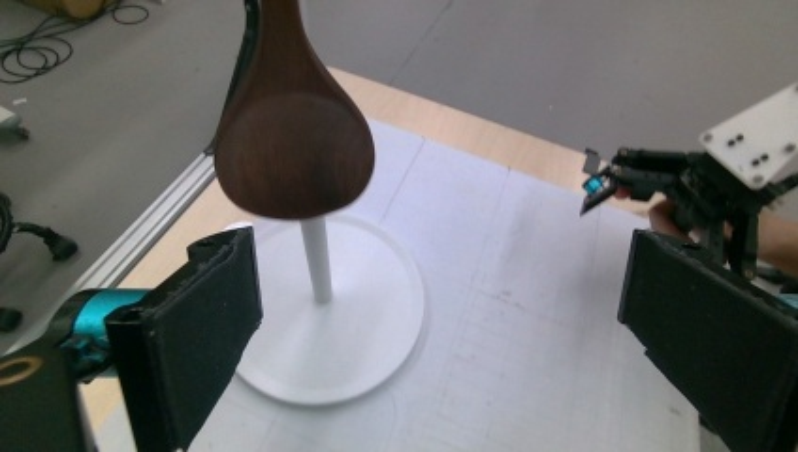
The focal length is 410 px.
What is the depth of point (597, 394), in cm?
40.0
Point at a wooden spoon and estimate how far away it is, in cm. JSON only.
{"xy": [287, 132], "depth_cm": 19.1}
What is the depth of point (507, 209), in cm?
51.8
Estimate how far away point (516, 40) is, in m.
1.901
